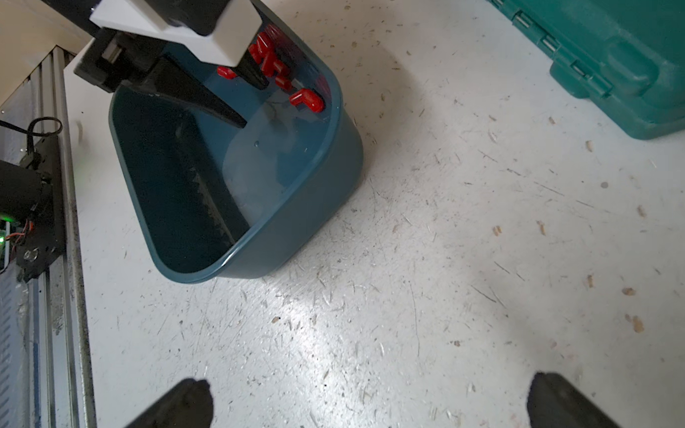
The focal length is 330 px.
Input: Need depth of the closed green hard case at (652, 20) from the camera.
(A) 21.2 cm
(B) 14.2 cm
(C) 31.7 cm
Output: B
Input: in the picture how much farther away the screw protection sleeves at (270, 55) is than the storage box at (290, 210)
(A) 13.4 cm
(B) 8.9 cm
Output: B
Input: Depth comparison between the surface at (39, 44) and the surface at (119, 139): which is farther?
(A) the surface at (39, 44)
(B) the surface at (119, 139)
Output: A
